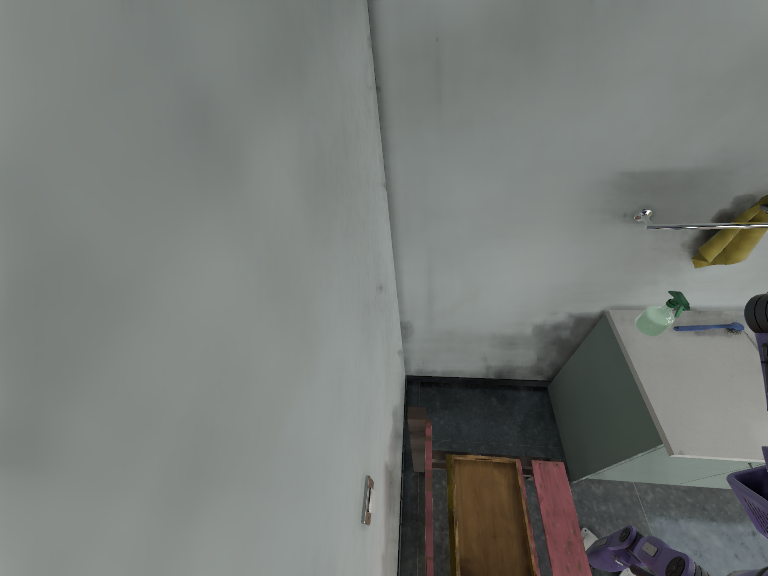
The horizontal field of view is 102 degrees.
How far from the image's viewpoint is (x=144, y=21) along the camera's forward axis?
140 mm

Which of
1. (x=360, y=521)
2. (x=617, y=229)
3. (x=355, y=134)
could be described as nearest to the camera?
(x=355, y=134)

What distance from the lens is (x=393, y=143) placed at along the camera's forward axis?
92.3 cm

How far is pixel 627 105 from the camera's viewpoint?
2.616 feet

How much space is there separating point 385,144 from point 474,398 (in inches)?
70.60

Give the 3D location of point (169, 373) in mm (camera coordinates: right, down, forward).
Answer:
(-107, 43, 154)

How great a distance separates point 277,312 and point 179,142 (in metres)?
0.146

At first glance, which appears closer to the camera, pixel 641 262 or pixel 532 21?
pixel 532 21

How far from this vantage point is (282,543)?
0.279 metres

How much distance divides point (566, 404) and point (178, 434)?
214.9 cm

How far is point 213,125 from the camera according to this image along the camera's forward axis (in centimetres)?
18.6

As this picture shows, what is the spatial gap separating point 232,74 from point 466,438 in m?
2.170

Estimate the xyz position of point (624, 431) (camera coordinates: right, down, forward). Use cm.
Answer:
(101.7, 60.7, 131.0)

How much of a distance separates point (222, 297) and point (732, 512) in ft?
8.759

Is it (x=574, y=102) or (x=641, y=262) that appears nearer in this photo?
(x=574, y=102)

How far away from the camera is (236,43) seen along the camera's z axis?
0.209 meters

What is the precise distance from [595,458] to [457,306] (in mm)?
1016

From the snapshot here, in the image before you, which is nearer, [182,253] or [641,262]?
[182,253]

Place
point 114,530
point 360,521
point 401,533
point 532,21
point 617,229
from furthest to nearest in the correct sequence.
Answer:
point 401,533
point 617,229
point 532,21
point 360,521
point 114,530

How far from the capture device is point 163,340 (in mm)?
151

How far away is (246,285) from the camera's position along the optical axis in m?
0.221

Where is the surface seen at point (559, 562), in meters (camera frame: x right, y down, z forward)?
(0.723, 1.131, 1.277)

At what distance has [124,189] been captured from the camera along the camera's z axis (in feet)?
0.429
